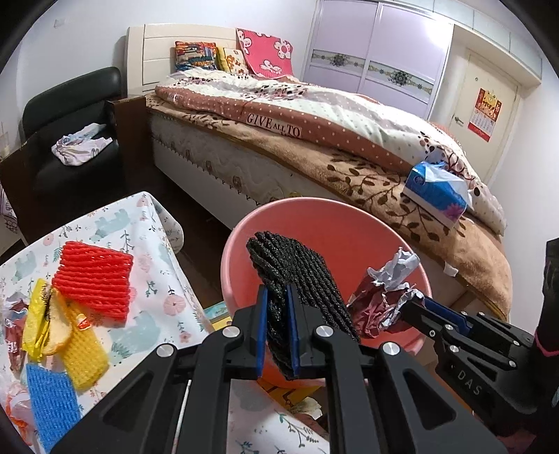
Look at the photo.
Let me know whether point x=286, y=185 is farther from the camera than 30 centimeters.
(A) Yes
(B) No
(A)
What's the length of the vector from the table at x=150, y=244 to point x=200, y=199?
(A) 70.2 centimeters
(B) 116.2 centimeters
(A)
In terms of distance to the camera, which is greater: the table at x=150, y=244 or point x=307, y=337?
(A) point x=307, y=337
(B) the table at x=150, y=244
(B)
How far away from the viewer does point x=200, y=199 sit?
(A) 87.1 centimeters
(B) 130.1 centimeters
(A)
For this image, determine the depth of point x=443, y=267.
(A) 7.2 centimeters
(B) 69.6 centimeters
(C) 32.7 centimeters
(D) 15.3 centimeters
(C)
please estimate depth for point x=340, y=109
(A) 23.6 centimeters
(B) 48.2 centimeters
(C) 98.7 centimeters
(B)
